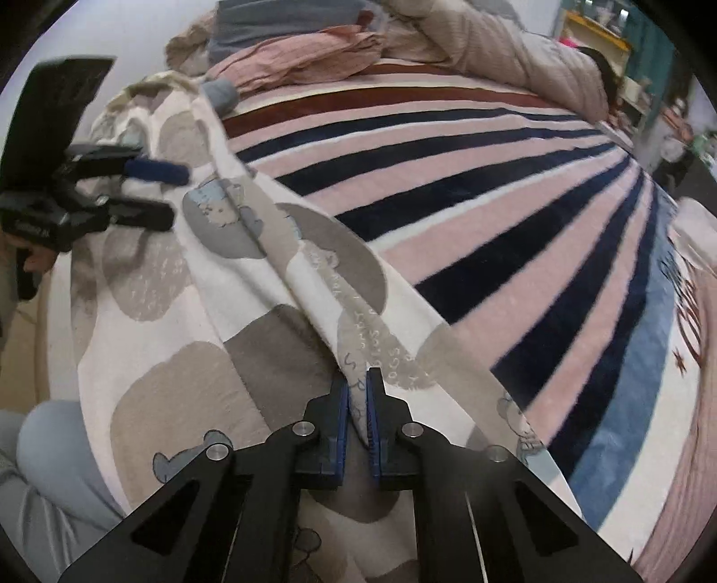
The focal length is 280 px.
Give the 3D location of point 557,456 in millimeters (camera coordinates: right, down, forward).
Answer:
(126, 92, 114)

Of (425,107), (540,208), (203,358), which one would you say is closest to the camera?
(203,358)

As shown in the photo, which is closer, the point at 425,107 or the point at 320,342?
the point at 320,342

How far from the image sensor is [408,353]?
4.92 inches

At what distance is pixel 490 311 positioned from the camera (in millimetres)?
158

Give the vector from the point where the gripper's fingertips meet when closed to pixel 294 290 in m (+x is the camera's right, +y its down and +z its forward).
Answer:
(-0.029, -0.043, 0.002)

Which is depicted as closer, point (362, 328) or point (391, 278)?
point (362, 328)

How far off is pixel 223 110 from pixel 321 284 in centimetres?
32.0

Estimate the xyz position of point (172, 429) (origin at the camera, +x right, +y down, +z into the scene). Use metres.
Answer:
(-0.077, 0.053, 0.091)

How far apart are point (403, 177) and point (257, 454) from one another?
0.22 metres

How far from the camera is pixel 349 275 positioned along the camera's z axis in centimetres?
14.4

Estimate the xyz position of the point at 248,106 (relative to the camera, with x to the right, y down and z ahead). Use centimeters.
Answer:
(-14.2, -27.0, 28.5)

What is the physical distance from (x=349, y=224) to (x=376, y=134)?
14.7 centimetres

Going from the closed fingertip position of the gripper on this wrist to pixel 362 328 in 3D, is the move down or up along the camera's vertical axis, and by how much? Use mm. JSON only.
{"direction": "up", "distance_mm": 26}

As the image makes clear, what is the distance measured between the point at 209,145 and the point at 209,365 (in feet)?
0.70

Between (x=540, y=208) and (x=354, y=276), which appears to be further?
(x=540, y=208)

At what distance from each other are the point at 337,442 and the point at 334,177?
0.651 feet

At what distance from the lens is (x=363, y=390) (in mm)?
106

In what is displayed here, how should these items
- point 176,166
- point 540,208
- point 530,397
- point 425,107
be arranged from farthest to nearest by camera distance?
1. point 425,107
2. point 540,208
3. point 176,166
4. point 530,397

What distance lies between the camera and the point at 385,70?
16.21 inches

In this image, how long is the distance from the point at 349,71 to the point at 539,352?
48.3 centimetres

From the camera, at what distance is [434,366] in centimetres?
12.5

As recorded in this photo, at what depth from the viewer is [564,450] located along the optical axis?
0.379ft

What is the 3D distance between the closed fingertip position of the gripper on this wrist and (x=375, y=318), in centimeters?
3.2

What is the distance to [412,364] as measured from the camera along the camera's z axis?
0.403ft

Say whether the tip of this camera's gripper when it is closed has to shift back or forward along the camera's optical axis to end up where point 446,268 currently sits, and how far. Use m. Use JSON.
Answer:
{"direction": "forward", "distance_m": 0.042}

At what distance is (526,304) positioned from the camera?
16.3 cm
